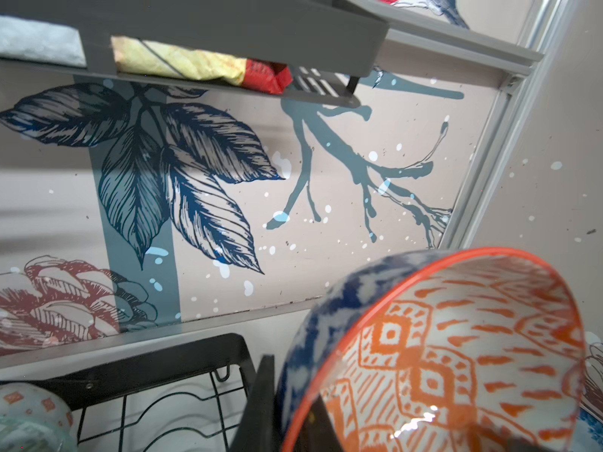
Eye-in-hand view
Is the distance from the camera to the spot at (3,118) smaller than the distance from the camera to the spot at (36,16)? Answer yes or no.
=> no
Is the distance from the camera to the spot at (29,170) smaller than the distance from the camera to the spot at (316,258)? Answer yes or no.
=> yes
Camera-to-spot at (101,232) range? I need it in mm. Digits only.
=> 319
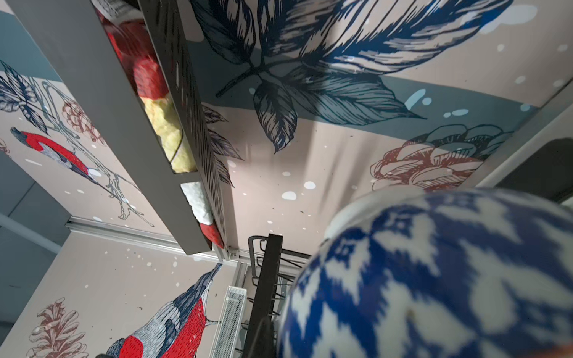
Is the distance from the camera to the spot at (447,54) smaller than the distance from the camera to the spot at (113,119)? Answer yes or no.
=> no
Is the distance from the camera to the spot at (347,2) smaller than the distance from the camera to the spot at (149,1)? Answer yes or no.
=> no
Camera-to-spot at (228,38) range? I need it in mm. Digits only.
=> 304
